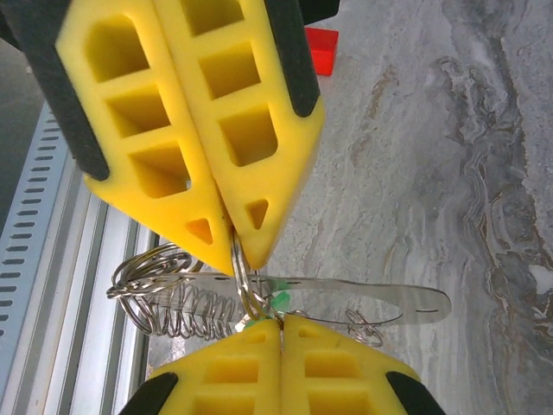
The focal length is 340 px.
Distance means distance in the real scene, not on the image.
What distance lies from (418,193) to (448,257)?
5.6cm

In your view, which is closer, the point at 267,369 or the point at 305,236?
the point at 267,369

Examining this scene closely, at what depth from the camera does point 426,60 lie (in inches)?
13.32

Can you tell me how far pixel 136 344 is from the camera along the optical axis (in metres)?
0.244

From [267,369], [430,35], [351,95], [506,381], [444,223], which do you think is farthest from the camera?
[430,35]

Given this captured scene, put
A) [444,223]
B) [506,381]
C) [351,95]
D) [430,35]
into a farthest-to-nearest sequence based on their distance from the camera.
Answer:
1. [430,35]
2. [351,95]
3. [444,223]
4. [506,381]

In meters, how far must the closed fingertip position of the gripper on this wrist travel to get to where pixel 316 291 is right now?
0.163

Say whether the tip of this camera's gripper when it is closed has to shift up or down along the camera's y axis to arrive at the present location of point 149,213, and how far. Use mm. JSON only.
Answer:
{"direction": "up", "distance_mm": 34}

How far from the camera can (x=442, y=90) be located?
12.68 inches

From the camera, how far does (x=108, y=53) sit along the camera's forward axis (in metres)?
0.067

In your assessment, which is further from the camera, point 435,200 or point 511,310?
point 435,200

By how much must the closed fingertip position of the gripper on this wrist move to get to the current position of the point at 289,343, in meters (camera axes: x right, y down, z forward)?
(0.002, -0.005, -0.019)

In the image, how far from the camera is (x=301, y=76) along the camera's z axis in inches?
2.56

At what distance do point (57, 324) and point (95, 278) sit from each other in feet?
0.134

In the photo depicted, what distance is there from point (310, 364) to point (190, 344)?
0.635 feet

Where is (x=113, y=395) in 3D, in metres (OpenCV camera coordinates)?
(-0.113, 0.129, 0.230)

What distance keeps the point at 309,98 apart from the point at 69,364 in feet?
0.882

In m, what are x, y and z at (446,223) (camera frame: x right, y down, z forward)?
(0.135, 0.012, 0.268)

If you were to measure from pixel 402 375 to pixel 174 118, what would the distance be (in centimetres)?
6.5

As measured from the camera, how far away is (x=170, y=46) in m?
0.063

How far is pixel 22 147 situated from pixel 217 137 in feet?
1.137

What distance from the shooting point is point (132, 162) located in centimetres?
6.9

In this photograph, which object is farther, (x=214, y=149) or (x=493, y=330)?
(x=493, y=330)

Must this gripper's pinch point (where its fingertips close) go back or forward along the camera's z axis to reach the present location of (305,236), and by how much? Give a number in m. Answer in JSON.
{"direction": "forward", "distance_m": 0.176}

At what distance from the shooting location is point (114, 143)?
67 mm

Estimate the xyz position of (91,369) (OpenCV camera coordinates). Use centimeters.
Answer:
(-13.3, 11.5, 23.8)

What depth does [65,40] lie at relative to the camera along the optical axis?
6.2 centimetres
